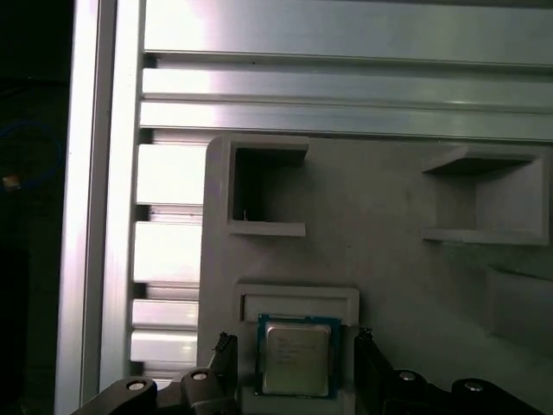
Input: Any idea how wide the small silvery square cpu is?
(a) 0.094 m (b) 0.036 m (c) 0.058 m (d) 0.022 m
Output: (b)
Input: What depth would a depth sensor at the camera report for the small silvery square cpu?
(a) 0.291 m (b) 0.153 m
Output: (b)
